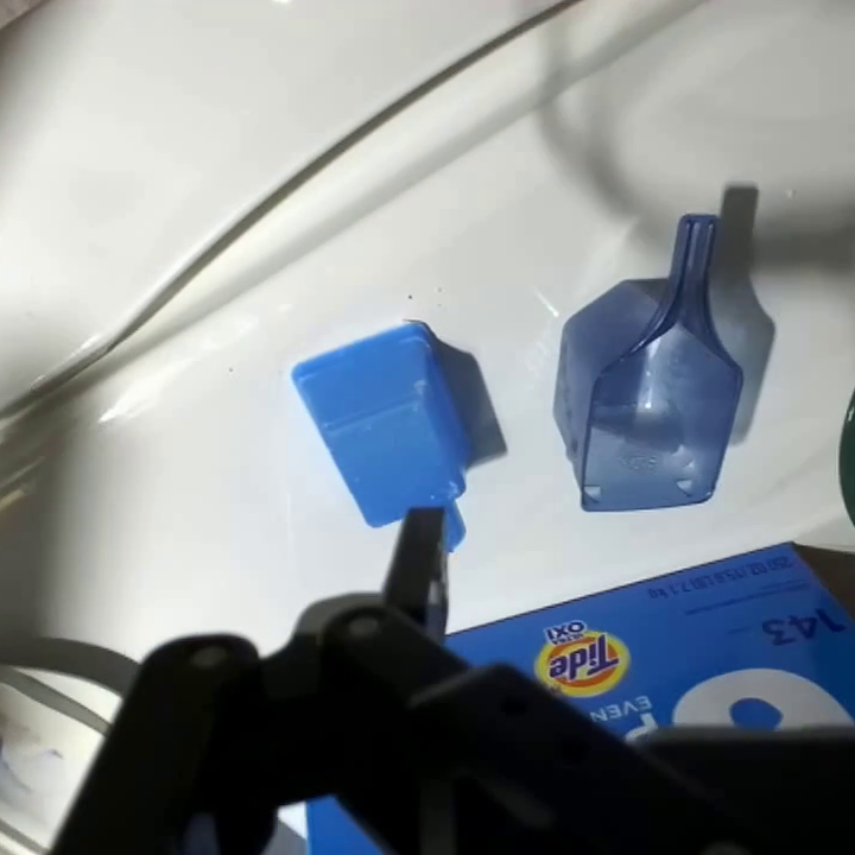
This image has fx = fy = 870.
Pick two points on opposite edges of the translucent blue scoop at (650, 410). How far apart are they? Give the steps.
Physical span ≈ 10.1 cm
Edges: (629, 280), (666, 506)
Apparent span = √((666 − 629)² + (506 − 280)²) = 229 px
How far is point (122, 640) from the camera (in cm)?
42.7
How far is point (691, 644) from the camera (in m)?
0.443
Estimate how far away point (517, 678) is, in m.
0.097
